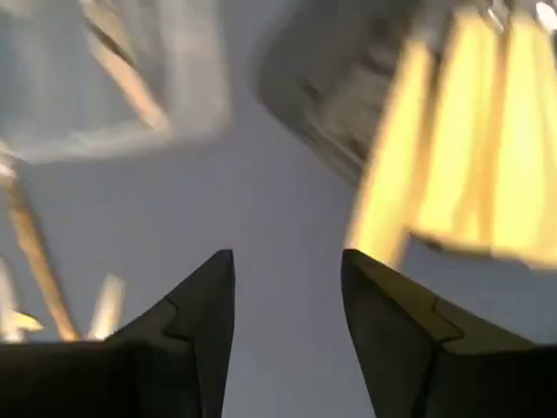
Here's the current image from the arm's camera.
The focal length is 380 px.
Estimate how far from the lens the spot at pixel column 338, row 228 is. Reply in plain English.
Relative to the camera, the spot at pixel column 338, row 228 sits at a depth of 24.9cm.
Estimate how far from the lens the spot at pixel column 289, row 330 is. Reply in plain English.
Relative to the camera, the spot at pixel column 289, row 330 sits at a depth of 26.2cm.
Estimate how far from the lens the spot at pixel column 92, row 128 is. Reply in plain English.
Relative to the camera, the spot at pixel column 92, row 128 sits at a depth of 31.1cm.
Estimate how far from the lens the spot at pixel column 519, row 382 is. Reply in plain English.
Relative to the camera, the spot at pixel column 519, row 382 sits at a depth of 4.6cm.
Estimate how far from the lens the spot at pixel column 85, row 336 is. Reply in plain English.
Relative to the camera, the spot at pixel column 85, row 336 sits at a depth of 32.1cm.
